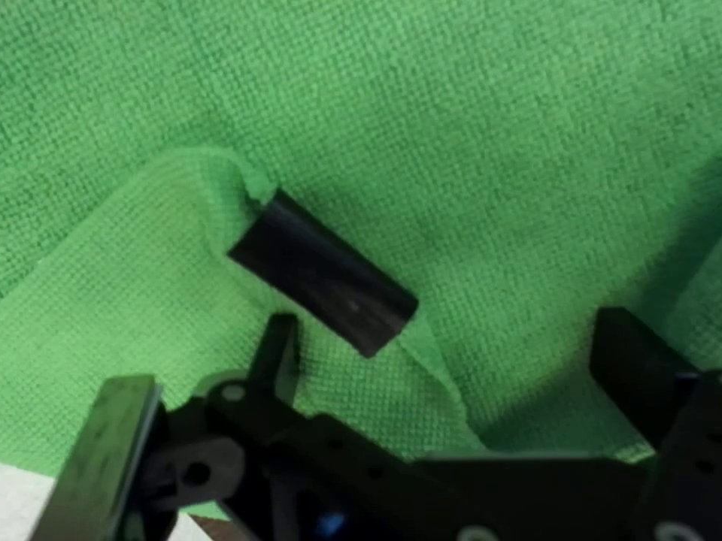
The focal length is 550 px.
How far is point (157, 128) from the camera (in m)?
0.146
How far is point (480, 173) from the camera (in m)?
0.148
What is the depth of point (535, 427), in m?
0.166
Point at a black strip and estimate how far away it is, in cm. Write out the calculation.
Location: (323, 274)
Edges: (254, 222), (396, 335)
Size in the image = sqrt((396 - 254)**2 + (335 - 222)**2) = 181 px
Physical size ~ 4.8 cm
Depth = focal length * physical size / size in the image = 550 * 4.8 / 181 = 14.6 cm
